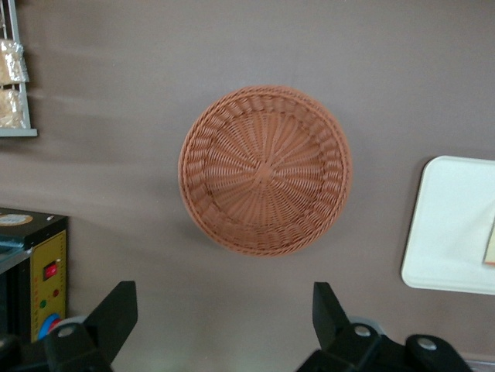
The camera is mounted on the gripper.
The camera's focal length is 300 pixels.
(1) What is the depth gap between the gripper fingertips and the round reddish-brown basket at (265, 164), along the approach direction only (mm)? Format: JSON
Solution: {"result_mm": 392}
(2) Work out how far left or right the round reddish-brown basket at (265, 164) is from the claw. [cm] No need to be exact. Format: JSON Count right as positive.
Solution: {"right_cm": 4}
